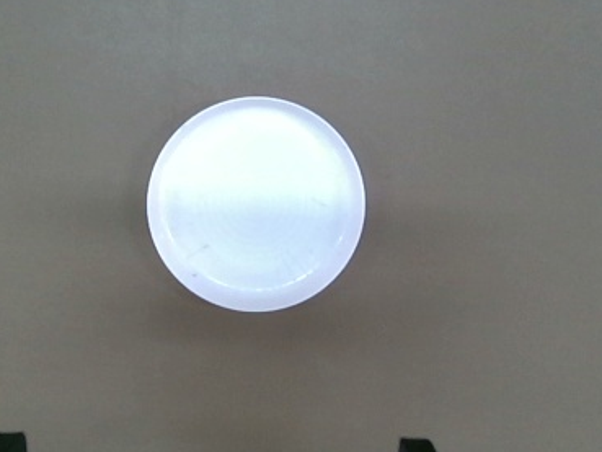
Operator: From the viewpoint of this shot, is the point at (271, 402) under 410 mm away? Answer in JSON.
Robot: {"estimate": false}
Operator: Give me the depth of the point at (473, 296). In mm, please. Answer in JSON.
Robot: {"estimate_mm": 581}
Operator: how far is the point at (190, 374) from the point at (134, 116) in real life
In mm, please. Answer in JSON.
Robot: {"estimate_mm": 236}
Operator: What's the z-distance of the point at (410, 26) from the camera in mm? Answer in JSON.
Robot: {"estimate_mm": 532}
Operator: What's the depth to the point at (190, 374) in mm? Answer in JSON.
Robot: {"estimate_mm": 572}
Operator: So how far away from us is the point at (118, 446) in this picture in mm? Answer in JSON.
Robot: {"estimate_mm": 580}
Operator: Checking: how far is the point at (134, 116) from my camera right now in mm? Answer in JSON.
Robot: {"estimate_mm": 526}
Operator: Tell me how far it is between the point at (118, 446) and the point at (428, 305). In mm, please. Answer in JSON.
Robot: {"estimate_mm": 315}
